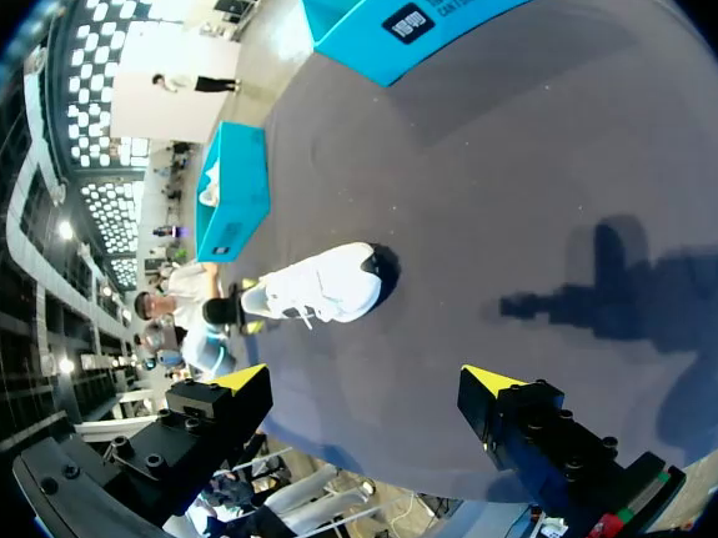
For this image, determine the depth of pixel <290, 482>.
~2654 mm
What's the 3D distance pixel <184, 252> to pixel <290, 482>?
~6634 mm
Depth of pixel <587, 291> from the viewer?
~179 mm
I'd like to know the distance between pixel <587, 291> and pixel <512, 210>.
~115 mm
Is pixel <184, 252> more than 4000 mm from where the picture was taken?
yes
